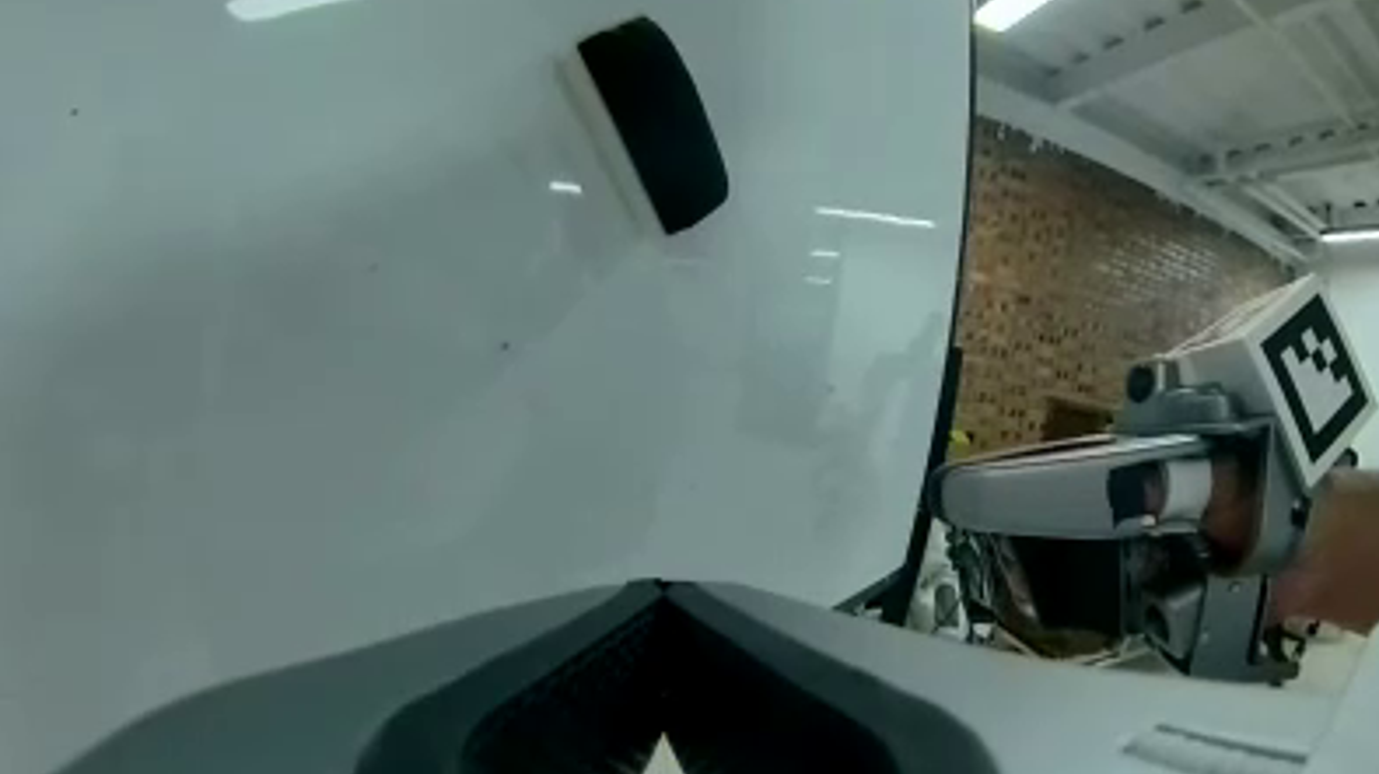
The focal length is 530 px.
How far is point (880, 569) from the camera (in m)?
0.621
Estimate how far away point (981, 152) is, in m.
2.632
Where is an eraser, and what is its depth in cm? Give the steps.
Location: (652, 124)
Edge pixels: (602, 28), (699, 222)
Size in pixels = √((699 − 602)² + (222 − 28)²) = 217 px
Real size ≈ 11.7 cm
Distance = focal length × real size ÷ size in pixels = 530 × 11.7 ÷ 217 = 28.6 cm
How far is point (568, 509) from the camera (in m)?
0.290
